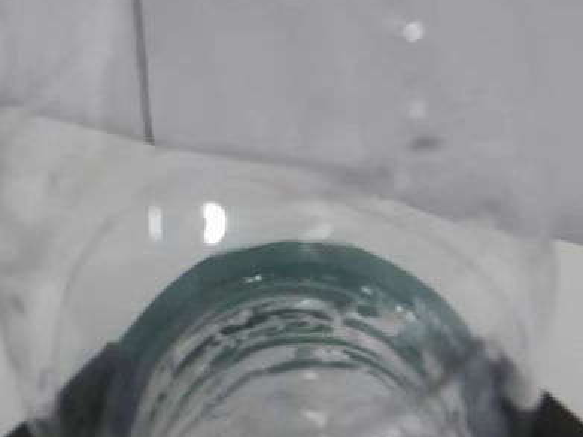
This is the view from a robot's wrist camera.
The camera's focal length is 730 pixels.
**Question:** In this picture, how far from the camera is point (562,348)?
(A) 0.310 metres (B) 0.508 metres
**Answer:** (A)

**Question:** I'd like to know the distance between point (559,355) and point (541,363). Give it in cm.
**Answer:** 1.1 centimetres

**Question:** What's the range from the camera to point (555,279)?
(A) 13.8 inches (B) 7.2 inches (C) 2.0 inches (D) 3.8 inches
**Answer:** (A)

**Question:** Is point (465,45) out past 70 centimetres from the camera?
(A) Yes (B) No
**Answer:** (B)

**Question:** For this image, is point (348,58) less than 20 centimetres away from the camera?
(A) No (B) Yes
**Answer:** (A)

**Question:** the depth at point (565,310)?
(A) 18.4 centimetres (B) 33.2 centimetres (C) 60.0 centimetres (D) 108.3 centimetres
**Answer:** (B)

